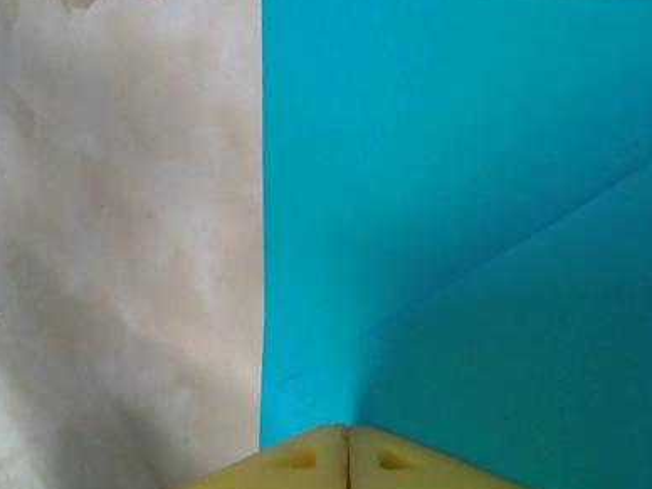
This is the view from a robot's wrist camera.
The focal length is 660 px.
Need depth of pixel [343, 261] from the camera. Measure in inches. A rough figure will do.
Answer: The camera is 3 inches from pixel [343, 261].
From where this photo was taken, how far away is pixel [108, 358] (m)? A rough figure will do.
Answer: Close to 0.15 metres.
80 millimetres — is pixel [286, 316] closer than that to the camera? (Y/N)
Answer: N
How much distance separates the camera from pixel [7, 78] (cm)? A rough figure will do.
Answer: I'd say 16 centimetres.
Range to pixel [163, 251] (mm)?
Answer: Estimated at 125 millimetres.
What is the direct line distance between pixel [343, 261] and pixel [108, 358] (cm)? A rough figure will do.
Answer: Close to 9 centimetres.
